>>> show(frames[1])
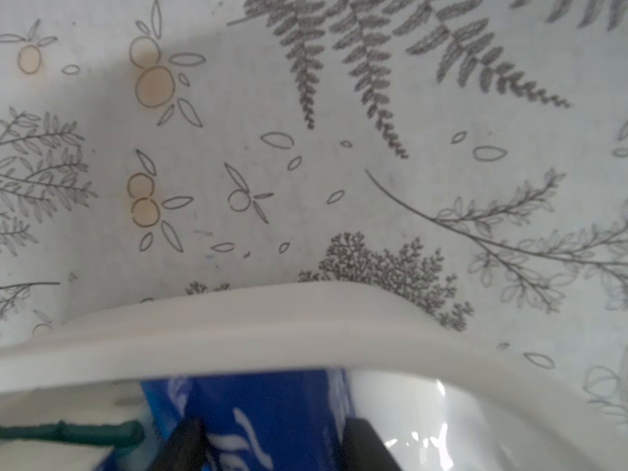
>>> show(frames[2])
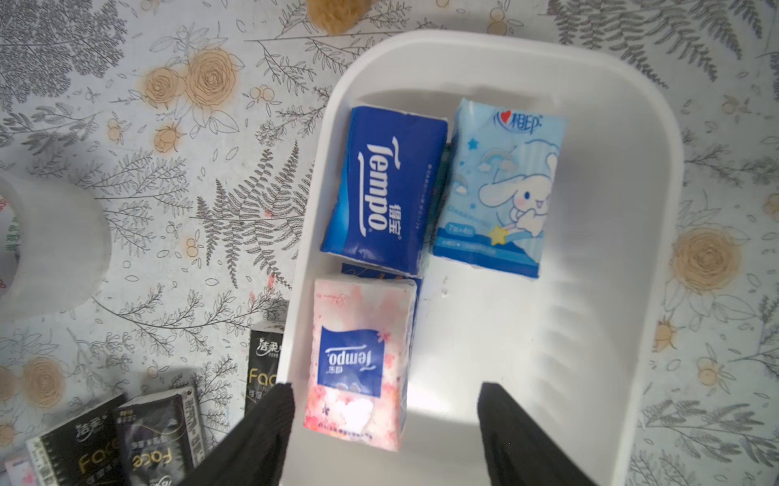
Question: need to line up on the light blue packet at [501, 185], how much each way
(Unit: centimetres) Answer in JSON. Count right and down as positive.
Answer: {"right_cm": 5, "down_cm": -5}

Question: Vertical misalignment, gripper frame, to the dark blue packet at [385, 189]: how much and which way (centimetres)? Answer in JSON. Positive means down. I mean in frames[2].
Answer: {"down_cm": -5}

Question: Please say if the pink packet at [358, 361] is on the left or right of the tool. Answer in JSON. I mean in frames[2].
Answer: {"estimate": "left"}

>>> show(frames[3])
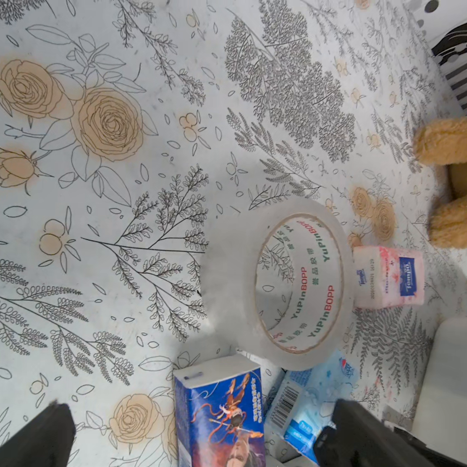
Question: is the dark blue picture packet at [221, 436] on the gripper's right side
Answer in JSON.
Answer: {"estimate": true}

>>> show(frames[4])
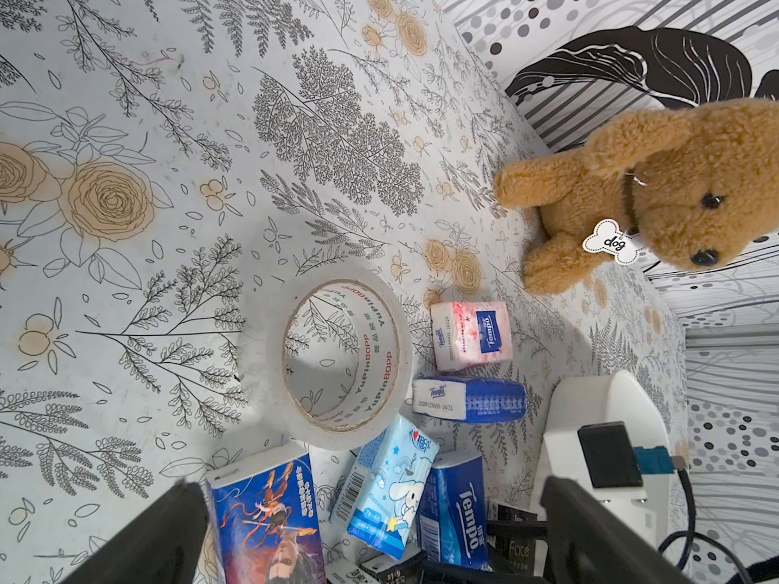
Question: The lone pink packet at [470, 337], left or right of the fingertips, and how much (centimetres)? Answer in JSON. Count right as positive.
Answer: {"right_cm": 8}

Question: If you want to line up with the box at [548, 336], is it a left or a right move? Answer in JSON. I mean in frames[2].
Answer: {"estimate": "right"}

